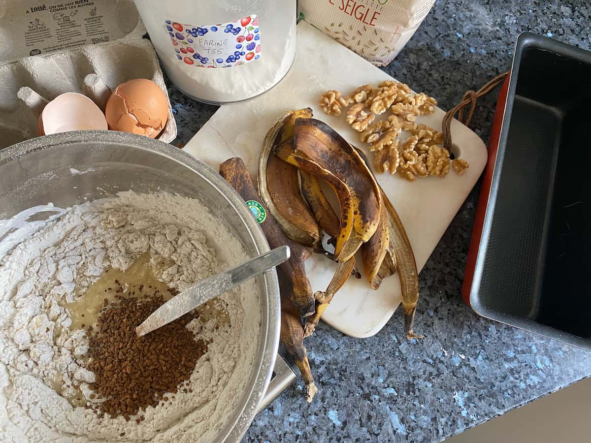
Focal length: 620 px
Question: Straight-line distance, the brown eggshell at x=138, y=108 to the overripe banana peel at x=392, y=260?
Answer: The Euclidean distance from the brown eggshell at x=138, y=108 to the overripe banana peel at x=392, y=260 measures 22.7cm.

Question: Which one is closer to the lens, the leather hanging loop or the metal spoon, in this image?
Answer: Looking at the leather hanging loop and the metal spoon, the camera sits closer to the metal spoon.

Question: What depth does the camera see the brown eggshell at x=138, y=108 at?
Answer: From the lens, the brown eggshell at x=138, y=108 is about 46.5cm away.

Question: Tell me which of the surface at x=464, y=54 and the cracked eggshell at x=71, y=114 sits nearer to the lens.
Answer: Between the surface at x=464, y=54 and the cracked eggshell at x=71, y=114, the lens is nearest to the cracked eggshell at x=71, y=114.

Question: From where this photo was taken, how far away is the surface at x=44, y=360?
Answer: From the look of it, the surface at x=44, y=360 is 46.1cm from the camera.

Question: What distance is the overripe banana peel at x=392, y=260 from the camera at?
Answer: Looking through the camera, the overripe banana peel at x=392, y=260 is about 48.9cm away.

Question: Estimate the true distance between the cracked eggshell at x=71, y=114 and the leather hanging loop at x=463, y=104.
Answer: The 3D distance between the cracked eggshell at x=71, y=114 and the leather hanging loop at x=463, y=104 comes to 31.9cm.

